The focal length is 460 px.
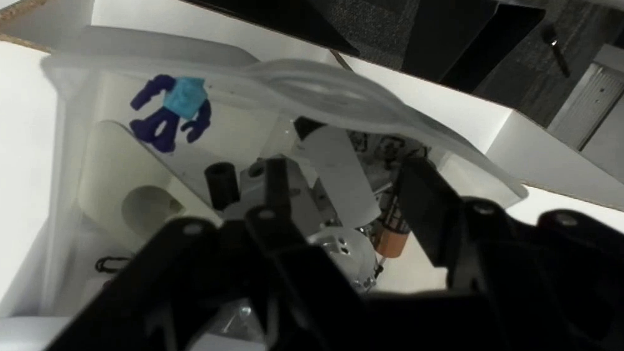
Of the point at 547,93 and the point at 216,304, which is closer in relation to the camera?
the point at 216,304

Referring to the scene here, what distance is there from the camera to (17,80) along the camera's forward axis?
0.277 m

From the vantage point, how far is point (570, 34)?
4.320 feet

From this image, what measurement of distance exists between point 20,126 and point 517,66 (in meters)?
1.318

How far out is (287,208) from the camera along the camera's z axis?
0.131 m

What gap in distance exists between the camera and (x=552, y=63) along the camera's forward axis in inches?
52.56

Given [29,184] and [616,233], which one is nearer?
[616,233]

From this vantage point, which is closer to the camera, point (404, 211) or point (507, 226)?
point (507, 226)

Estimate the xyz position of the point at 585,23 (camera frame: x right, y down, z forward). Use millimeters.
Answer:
(747, -418, 1308)

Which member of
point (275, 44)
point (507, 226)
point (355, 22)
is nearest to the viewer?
point (507, 226)

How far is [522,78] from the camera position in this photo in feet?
4.403

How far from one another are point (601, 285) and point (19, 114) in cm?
31.8

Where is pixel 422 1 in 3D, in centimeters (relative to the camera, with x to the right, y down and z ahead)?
(27.0, -42.7, 114.1)

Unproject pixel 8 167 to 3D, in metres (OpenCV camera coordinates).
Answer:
(-0.208, -0.005, 0.299)

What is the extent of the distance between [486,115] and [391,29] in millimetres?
567

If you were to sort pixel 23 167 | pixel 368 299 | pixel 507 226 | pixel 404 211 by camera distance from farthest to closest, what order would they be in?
pixel 23 167 → pixel 404 211 → pixel 507 226 → pixel 368 299

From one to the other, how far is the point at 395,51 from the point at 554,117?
0.576 metres

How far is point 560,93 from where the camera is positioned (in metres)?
1.379

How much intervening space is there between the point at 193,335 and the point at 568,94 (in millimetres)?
1517

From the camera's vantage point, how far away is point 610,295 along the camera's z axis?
110 mm

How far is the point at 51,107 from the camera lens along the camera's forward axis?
0.286 m

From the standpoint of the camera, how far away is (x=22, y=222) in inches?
12.53

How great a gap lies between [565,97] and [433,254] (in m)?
1.446
